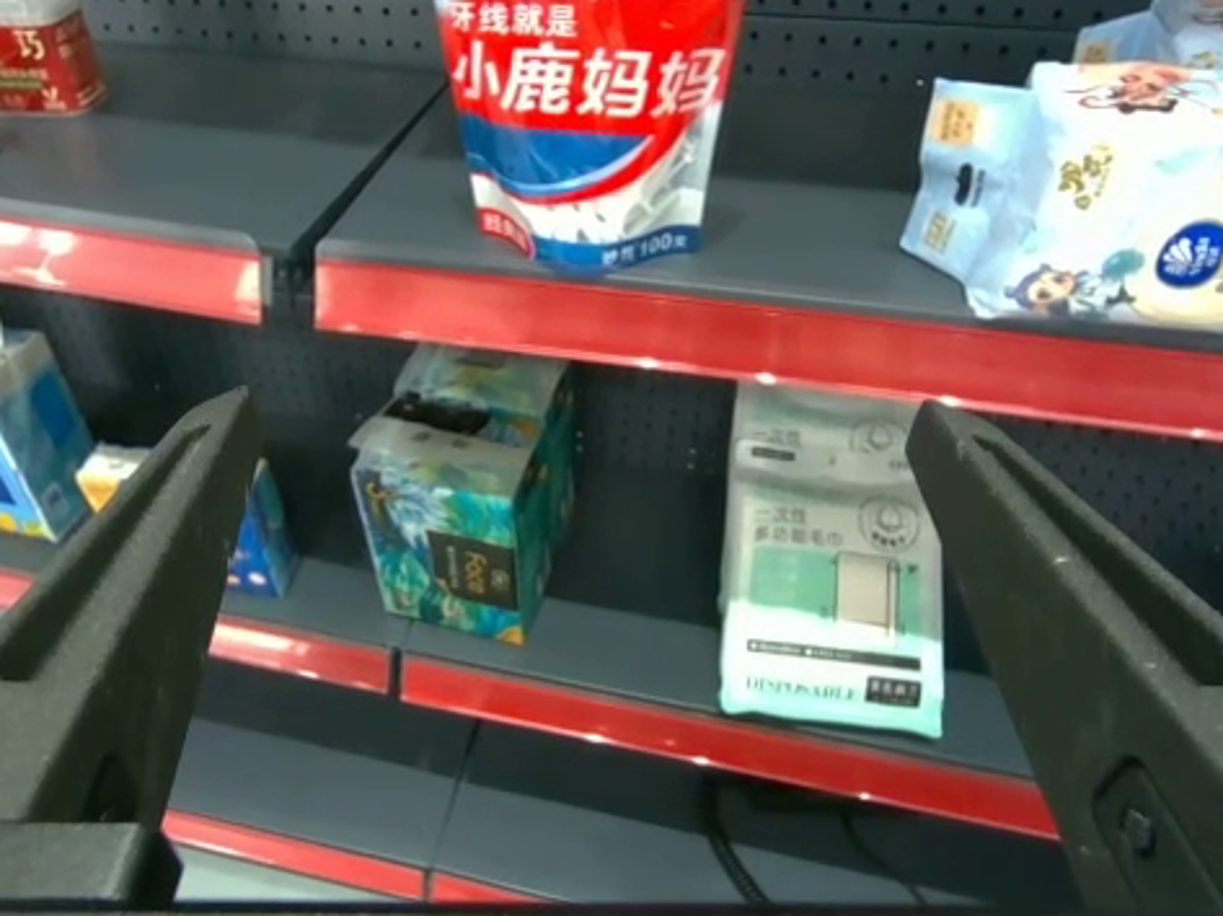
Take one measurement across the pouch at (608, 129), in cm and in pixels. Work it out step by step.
Physical span: about 12.8 cm
Endpoints: (461, 129), (717, 129)
Span in pixels = 717 - 461 = 256 px
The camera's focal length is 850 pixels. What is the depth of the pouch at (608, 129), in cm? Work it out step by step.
Distance = focal length * physical span / span in pixels = 850 * 12.8 / 256 = 42.5 cm
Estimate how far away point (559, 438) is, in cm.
72.3
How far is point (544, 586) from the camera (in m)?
0.754
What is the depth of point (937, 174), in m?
0.421
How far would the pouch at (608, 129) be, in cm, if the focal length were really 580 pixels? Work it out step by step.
Distance = focal length * physical span / span in pixels = 580 * 12.8 / 256 = 29.0 cm
